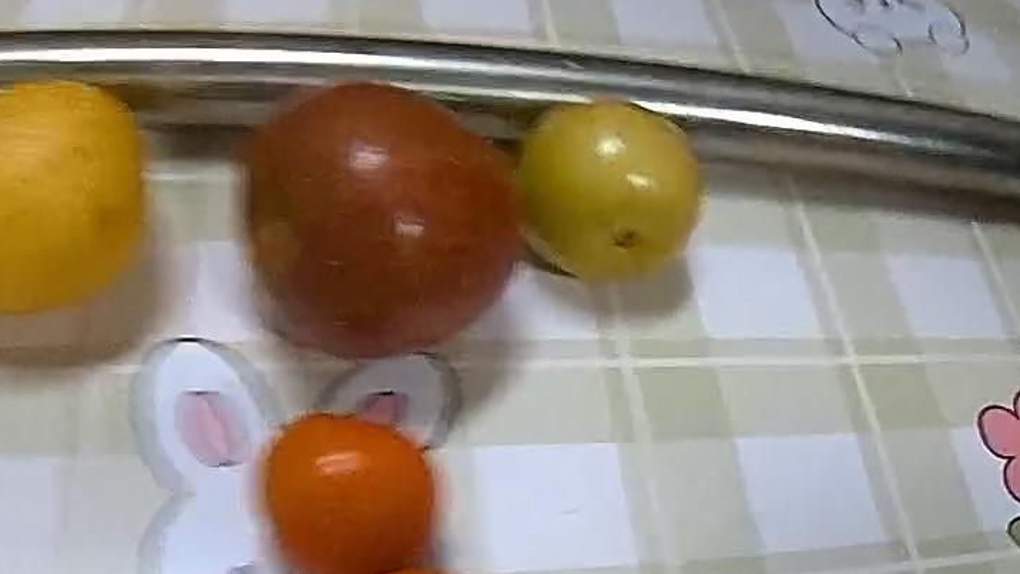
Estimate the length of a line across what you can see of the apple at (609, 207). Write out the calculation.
Physical size ≈ 4.4 cm
Edges: (609, 101), (609, 279)
Apparent size = 279 - 101 = 178 px
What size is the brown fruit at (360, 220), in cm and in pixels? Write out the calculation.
Physical size ≈ 5.9 cm
Edges: (246, 233), (516, 203)
Apparent size = √((516 - 246)² + (233 - 203)²) = 272 px
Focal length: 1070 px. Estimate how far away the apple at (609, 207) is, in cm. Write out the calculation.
Depth = focal length × physical size / apparent size = 1070 × 4.4 / 178 = 26.4 cm
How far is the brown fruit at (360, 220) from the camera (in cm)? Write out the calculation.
Depth = focal length × physical size / apparent size = 1070 × 5.9 / 272 = 23.2 cm
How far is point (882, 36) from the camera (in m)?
0.382
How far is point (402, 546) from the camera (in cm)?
20.3
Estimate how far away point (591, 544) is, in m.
0.241
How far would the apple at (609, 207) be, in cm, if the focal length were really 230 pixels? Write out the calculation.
Depth = focal length × physical size / apparent size = 230 × 4.4 / 178 = 5.7 cm
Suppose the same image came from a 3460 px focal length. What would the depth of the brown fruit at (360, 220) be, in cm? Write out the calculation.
Depth = focal length × physical size / apparent size = 3460 × 5.9 / 272 = 75.1 cm
